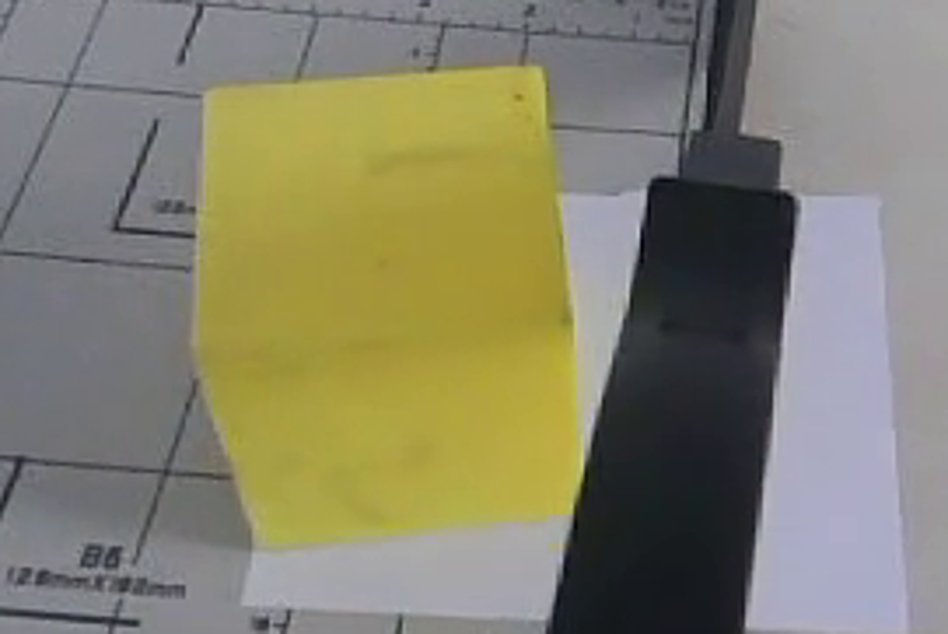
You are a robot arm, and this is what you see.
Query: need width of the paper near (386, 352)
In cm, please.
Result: 5.9
